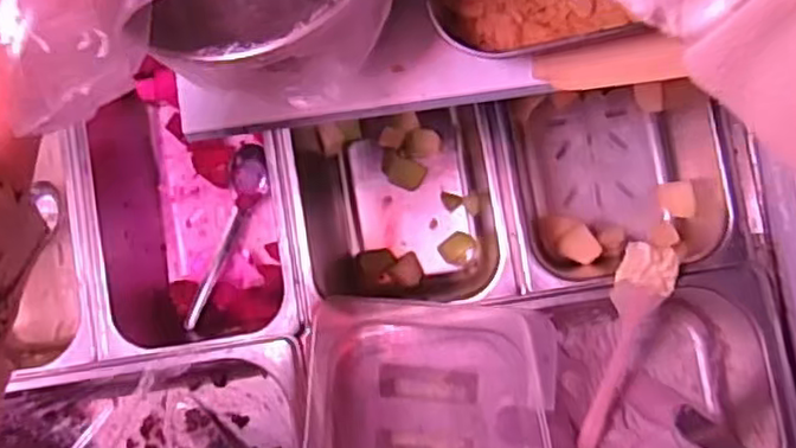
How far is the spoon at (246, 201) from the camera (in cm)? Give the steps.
Edge pixels: (248, 143), (194, 329)
Actual span across the line of sight ≈ 16.6 cm
Span in the image = √((248 - 194)² + (329 - 143)²) = 194 px
Focal length ≈ 760 px
Distance = focal length · actual span / span in the image = 760 · 16.6 / 194 = 65.0 cm
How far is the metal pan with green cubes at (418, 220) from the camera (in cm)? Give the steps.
Edge pixels: (301, 203), (502, 203)
Actual span across the line of sight ≈ 16.4 cm
Span in the image = 502 - 301 = 201 px
Distance = focal length · actual span / span in the image = 760 · 16.4 / 201 = 62.0 cm
